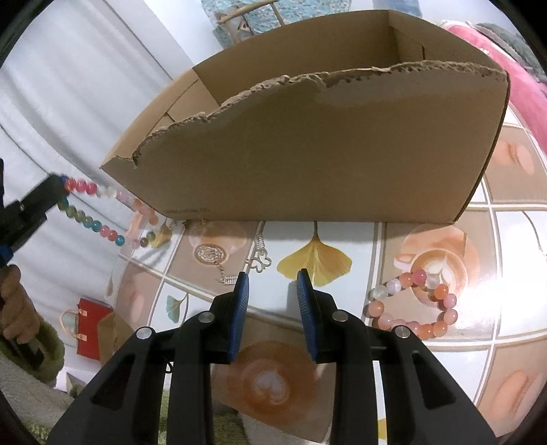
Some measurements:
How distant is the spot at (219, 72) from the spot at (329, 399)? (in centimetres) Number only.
40.6
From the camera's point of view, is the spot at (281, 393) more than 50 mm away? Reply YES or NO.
YES
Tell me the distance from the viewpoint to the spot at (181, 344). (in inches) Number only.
2.4
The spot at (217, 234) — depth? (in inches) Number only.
7.9
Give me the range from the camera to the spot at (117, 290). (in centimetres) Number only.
24.5
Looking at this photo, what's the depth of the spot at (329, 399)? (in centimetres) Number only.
9.6
